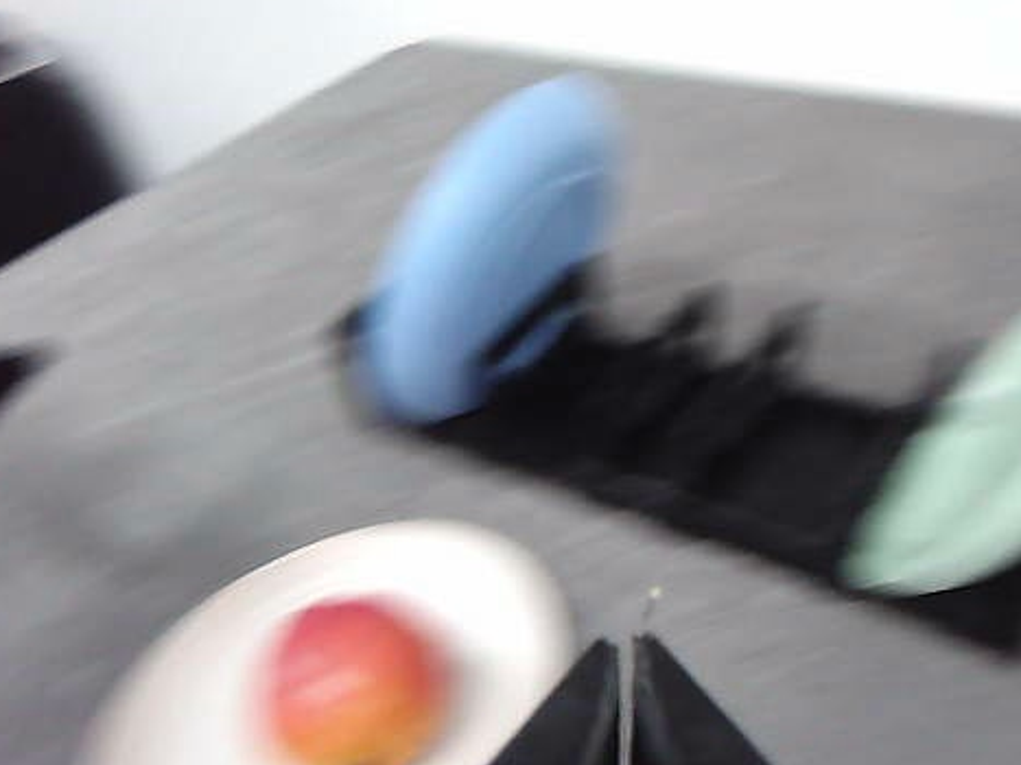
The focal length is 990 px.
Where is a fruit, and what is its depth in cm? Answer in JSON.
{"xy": [357, 678], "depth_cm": 39.0}
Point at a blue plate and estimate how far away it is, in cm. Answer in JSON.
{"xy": [508, 217], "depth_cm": 47.9}
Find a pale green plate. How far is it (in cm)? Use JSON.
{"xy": [1008, 436], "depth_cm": 47.3}
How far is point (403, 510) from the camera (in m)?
0.56
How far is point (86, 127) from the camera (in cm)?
164.7
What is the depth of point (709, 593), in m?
0.48
